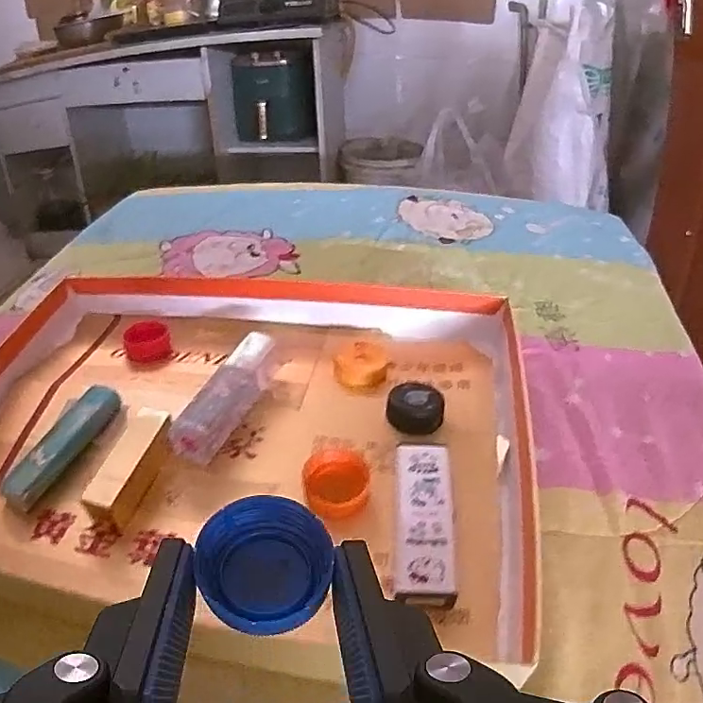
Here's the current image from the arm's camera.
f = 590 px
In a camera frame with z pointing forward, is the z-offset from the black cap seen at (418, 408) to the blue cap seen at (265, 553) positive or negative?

negative

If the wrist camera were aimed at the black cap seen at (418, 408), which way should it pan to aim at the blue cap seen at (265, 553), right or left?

left

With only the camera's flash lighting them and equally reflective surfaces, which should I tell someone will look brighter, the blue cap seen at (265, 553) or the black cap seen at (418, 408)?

the blue cap

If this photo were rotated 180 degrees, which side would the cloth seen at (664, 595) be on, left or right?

left

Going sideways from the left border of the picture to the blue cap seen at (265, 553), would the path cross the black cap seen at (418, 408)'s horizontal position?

no

